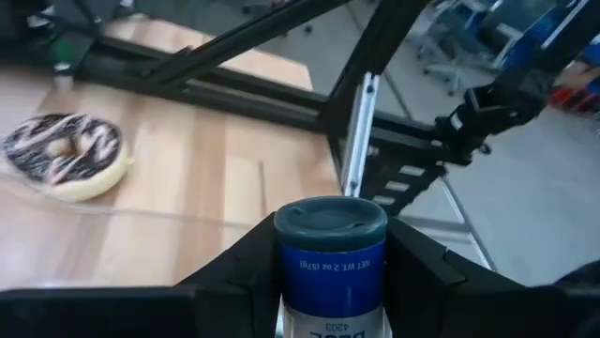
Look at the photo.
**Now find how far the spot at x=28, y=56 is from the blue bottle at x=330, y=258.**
37.7 cm

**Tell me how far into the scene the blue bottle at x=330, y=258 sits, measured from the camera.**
7.6 cm

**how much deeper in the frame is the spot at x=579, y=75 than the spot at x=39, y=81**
323.8 cm

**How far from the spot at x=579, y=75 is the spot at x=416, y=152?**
447.6 cm

